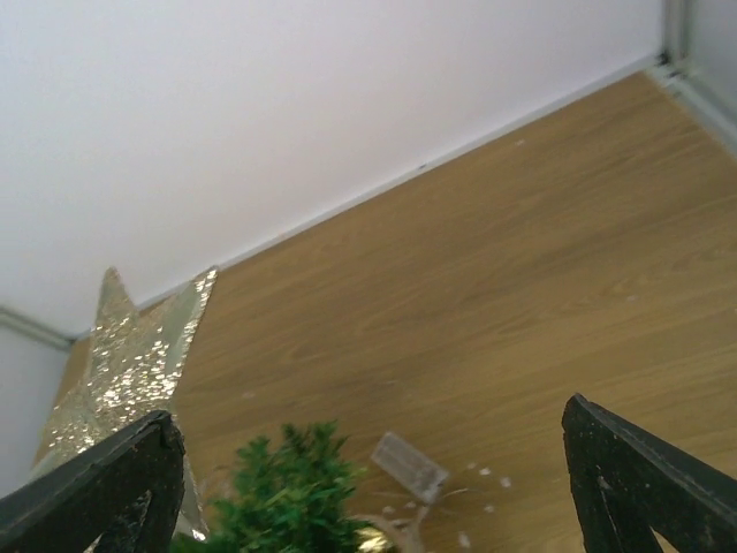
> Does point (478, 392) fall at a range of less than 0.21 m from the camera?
No.
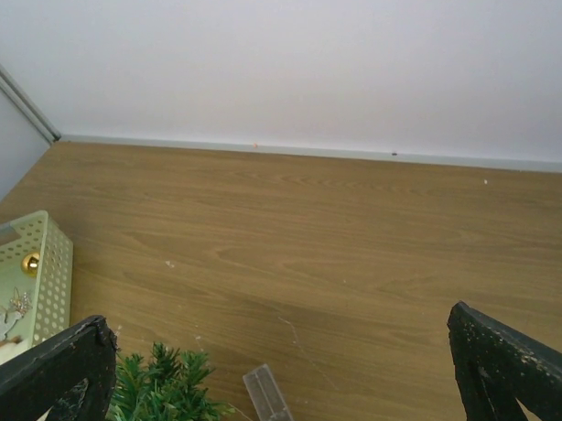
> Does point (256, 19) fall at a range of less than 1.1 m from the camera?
Yes.
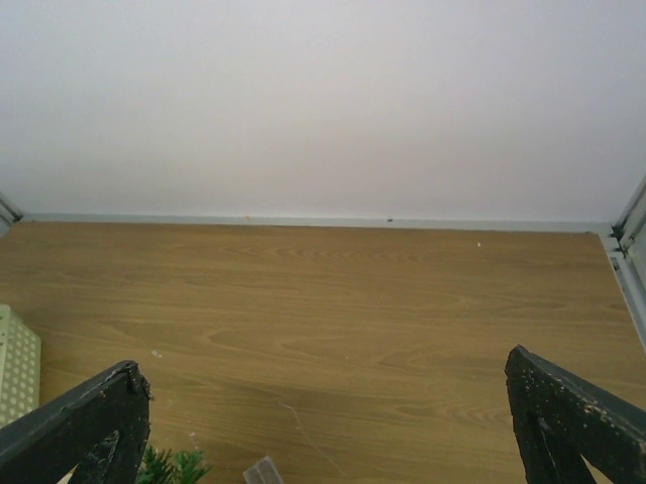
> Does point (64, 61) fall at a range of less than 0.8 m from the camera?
Yes.
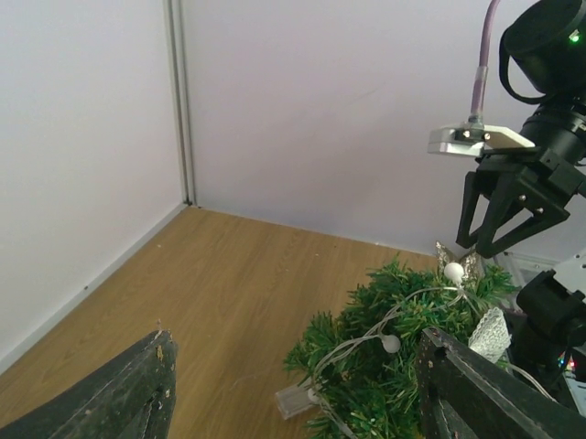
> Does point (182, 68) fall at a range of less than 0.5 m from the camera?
No.
